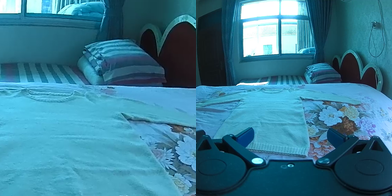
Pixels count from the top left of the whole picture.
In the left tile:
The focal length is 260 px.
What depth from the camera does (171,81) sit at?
2.11 metres

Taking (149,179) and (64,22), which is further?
(64,22)

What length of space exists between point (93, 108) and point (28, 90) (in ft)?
0.72

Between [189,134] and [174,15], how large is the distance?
172.4 centimetres

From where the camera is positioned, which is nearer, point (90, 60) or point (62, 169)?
point (62, 169)

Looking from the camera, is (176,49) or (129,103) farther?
(176,49)

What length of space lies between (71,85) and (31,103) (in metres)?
0.23

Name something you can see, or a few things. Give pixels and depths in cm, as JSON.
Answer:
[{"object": "flat sweater", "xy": [58, 159], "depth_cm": 48.1}]

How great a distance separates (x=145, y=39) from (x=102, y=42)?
52.9 cm

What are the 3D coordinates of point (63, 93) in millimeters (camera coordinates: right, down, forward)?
(-112, -15, 847)

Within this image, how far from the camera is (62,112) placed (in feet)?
2.31

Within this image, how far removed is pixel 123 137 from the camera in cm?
62.3

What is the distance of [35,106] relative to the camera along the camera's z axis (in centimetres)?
71.0

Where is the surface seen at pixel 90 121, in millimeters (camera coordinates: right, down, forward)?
(-18, 60, 672)

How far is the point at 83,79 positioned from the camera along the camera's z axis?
2110 millimetres

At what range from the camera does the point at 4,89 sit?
80.4cm

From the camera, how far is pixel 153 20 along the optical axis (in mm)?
2450

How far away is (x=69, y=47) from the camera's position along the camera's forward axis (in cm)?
244.9
